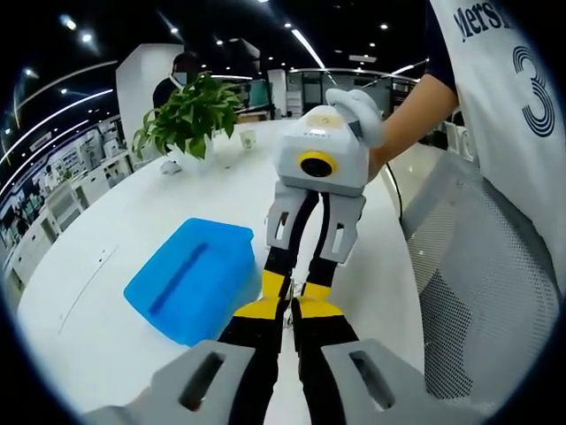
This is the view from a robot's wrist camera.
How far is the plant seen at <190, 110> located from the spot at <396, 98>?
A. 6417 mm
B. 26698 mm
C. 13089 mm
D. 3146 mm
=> A.
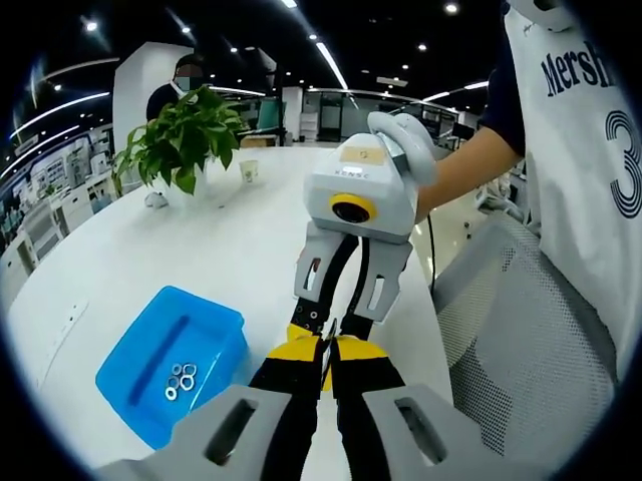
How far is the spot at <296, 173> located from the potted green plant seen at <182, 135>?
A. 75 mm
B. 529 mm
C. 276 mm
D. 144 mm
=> B.
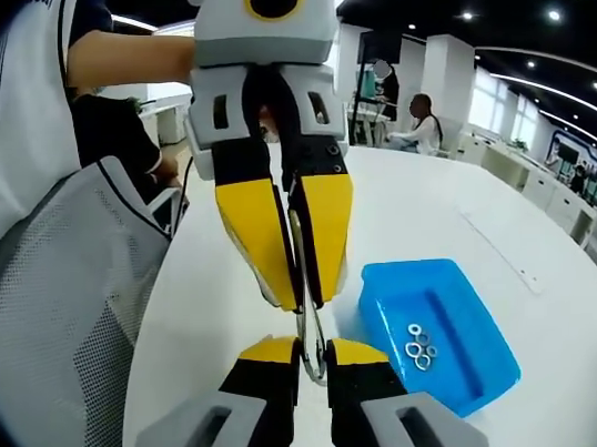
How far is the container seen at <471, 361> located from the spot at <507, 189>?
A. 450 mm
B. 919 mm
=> B.
